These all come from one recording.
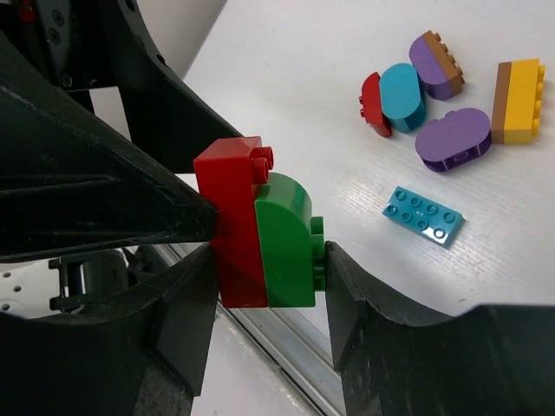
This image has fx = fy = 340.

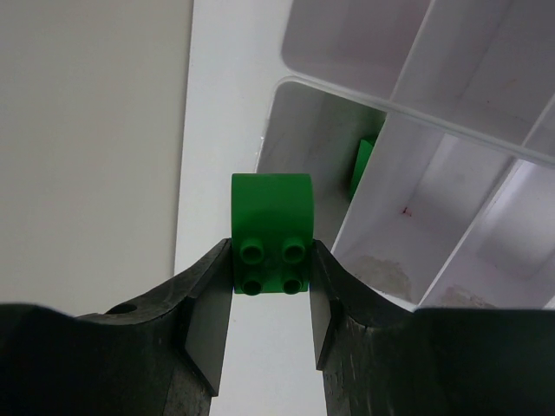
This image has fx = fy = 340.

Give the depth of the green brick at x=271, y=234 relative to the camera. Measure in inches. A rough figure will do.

Approximately 5 inches.

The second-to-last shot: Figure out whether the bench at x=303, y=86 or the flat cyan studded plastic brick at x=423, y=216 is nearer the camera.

The flat cyan studded plastic brick.

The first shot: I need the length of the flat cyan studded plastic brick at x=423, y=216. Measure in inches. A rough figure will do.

Approximately 3 inches.

